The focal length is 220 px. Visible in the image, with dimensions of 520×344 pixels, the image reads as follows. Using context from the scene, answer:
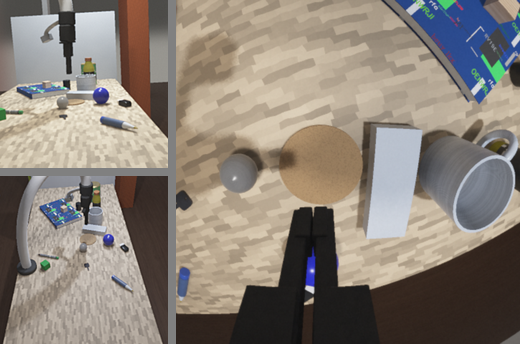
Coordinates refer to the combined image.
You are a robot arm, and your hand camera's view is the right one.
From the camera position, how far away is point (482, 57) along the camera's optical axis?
18.4 centimetres

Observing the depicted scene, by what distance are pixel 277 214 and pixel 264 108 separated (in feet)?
0.393

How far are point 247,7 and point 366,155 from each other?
20.1cm

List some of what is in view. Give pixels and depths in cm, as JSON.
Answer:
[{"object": "mug", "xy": [480, 185], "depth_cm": 22.8}, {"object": "key", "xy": [181, 201], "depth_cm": 21.7}, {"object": "coaster", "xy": [321, 164], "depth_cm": 22.3}, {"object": "block", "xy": [390, 179], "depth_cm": 21.5}, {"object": "ball", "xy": [238, 173], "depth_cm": 18.1}]

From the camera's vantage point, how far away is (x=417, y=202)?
0.850 ft

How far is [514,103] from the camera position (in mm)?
229

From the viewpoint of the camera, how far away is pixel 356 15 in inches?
6.98

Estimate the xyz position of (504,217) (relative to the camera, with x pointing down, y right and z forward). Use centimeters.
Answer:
(7.4, 26.1, 29.6)

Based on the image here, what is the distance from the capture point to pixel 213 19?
157 millimetres

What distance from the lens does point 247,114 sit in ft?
0.653

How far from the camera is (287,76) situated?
192 millimetres

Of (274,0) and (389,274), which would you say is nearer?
(274,0)

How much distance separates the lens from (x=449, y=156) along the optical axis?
196mm

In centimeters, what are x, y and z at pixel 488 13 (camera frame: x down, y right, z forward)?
(-17.6, 16.3, 16.6)

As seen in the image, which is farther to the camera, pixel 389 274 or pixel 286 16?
pixel 389 274

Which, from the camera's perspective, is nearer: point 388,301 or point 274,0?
point 274,0

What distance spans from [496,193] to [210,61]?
1.087 ft

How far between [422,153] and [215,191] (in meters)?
0.243
